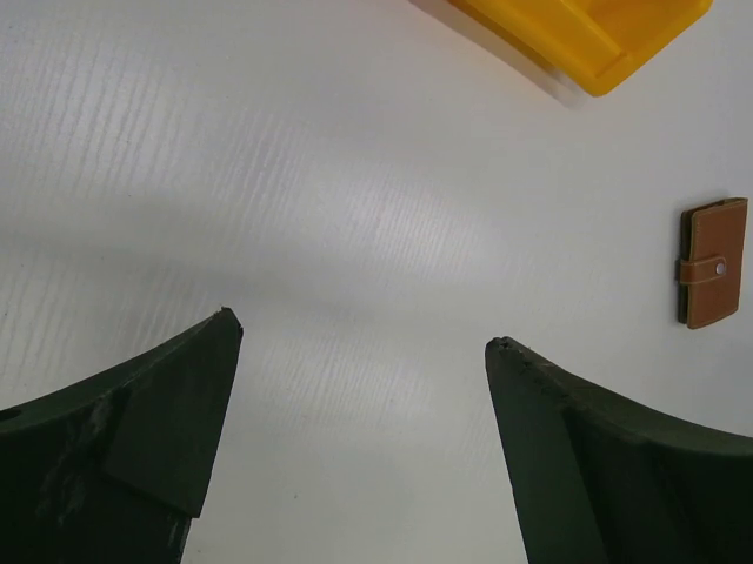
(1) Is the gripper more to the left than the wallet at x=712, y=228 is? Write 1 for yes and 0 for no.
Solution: 1
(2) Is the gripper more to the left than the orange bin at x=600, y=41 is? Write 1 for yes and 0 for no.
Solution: 1
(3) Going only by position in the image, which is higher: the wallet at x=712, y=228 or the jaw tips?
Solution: In the image, the wallet at x=712, y=228 appears higher than the jaw tips.
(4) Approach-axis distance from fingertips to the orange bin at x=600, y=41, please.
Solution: Close to 19.3 centimeters.
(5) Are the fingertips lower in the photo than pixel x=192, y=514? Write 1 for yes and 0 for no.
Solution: 0.
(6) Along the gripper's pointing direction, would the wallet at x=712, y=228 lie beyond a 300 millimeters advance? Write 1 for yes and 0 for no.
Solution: 0
